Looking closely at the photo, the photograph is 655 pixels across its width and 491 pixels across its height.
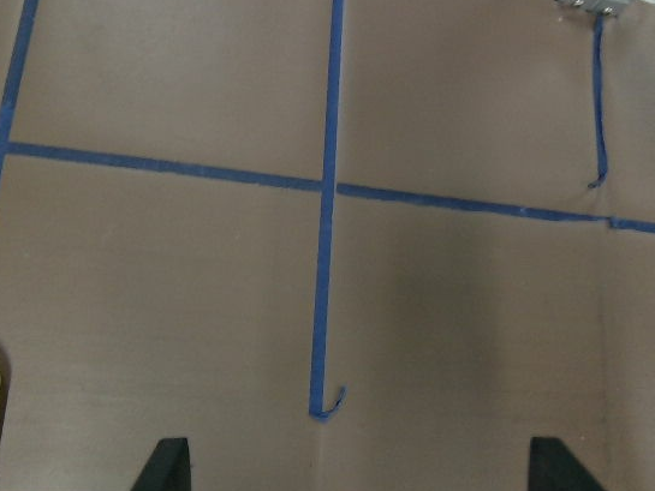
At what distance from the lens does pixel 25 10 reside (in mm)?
422

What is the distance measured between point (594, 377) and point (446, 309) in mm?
135

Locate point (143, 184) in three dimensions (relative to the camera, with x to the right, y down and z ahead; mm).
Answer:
(-136, -45, 410)

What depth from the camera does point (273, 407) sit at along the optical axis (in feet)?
1.294

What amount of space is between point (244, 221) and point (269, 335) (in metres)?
0.088

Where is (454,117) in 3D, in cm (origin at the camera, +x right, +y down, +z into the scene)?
(10.9, -11.0, 47.7)

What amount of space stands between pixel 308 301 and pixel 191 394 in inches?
4.14

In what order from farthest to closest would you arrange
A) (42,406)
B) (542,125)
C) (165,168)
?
1. (542,125)
2. (165,168)
3. (42,406)

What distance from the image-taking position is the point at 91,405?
1.217 feet

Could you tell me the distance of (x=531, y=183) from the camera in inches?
18.87

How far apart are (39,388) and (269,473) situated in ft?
0.541

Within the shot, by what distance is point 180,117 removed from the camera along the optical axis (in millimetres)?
428

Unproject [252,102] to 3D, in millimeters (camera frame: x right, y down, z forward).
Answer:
(-59, -114, 443)

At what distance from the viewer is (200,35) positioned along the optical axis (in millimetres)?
446

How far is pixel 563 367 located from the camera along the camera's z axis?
44.7cm

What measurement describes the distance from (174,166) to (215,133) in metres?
0.041

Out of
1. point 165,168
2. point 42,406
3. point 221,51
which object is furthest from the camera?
point 221,51

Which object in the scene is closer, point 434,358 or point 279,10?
point 434,358

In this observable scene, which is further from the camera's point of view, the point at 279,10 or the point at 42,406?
the point at 279,10

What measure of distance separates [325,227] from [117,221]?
0.153 m

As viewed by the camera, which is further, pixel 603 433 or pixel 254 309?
pixel 603 433

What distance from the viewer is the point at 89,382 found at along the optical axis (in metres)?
0.374

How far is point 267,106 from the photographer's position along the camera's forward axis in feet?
1.458
